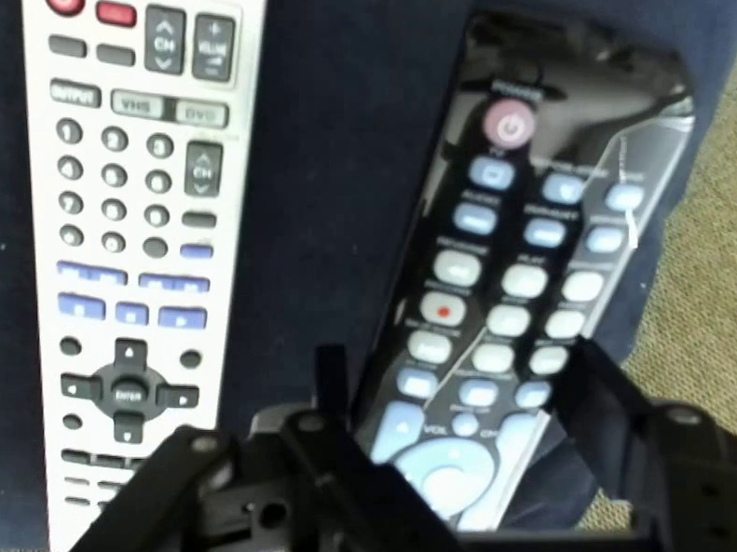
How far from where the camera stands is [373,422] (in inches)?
6.12

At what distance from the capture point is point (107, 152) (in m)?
0.159

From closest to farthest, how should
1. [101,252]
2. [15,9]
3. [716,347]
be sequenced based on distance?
[15,9], [101,252], [716,347]

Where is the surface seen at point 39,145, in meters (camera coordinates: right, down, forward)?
(-0.077, -0.031, 0.157)

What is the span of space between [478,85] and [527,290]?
0.044m

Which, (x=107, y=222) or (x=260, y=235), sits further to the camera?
(x=260, y=235)

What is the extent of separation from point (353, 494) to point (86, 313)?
0.373 ft

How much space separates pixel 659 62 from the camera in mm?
129

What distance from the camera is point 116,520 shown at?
3.74 inches

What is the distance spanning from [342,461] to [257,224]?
0.099 m

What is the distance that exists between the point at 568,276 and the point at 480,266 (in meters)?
0.019

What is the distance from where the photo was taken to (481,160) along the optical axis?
5.03 inches

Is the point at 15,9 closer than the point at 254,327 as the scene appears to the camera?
Yes

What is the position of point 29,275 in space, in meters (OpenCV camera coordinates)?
(-0.093, 0.000, 0.182)

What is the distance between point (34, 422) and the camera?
0.212 metres

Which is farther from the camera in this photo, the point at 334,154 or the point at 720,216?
the point at 720,216

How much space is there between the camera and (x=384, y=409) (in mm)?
154

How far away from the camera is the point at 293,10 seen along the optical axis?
0.166 meters

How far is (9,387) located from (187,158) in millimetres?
99

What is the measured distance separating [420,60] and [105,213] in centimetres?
8.9

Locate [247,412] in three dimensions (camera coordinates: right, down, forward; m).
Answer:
(-0.041, 0.046, 0.228)

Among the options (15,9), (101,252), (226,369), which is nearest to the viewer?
(15,9)

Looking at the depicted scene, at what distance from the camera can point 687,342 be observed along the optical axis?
1.227 ft
